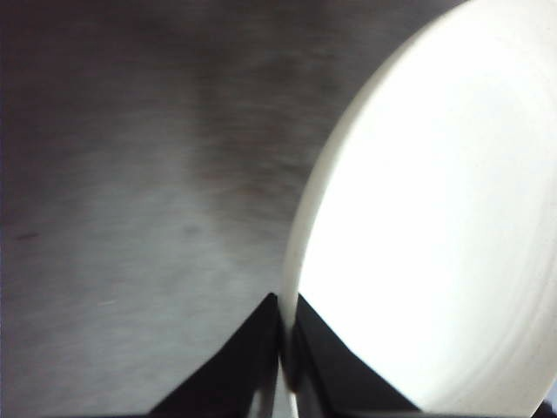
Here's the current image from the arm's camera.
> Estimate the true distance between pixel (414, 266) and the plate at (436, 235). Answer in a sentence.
The 3D distance between pixel (414, 266) and the plate at (436, 235) comes to 0.015 m.
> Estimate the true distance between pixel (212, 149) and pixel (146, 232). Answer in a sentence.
The 3D distance between pixel (212, 149) and pixel (146, 232) comes to 0.053 m.
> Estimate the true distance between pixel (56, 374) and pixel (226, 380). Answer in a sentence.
The 3D distance between pixel (56, 374) and pixel (226, 380) comes to 0.157 m.
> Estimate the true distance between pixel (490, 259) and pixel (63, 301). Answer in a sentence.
The 3D distance between pixel (490, 259) and pixel (63, 301) comes to 0.198 m.
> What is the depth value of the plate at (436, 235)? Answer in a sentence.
Measured from the camera, the plate at (436, 235) is 0.150 m away.
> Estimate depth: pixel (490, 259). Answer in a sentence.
The image puts pixel (490, 259) at a depth of 0.182 m.
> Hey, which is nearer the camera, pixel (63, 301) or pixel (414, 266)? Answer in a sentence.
Of pixel (63, 301) and pixel (414, 266), the one in front from the camera's view is pixel (414, 266).
